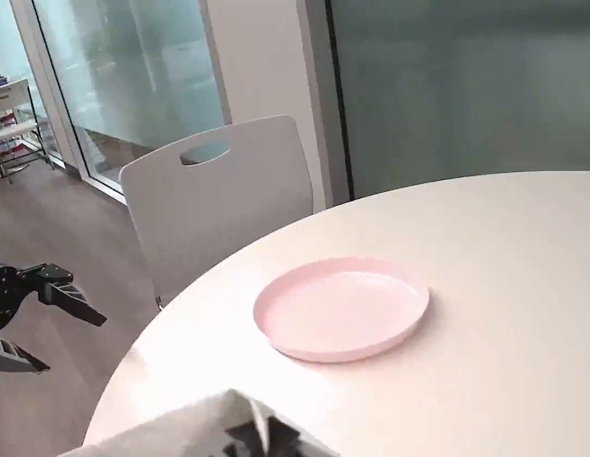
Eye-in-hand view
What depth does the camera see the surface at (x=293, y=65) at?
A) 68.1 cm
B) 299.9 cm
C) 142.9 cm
C) 142.9 cm
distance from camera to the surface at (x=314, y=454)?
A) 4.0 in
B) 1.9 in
A) 4.0 in
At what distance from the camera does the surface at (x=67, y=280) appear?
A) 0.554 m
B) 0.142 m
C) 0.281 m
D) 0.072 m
A) 0.554 m
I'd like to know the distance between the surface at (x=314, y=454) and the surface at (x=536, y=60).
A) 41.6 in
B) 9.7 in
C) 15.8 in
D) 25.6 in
A) 41.6 in
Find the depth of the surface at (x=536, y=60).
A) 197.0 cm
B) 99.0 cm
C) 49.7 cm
B) 99.0 cm
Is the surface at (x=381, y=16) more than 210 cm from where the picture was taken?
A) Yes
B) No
B) No
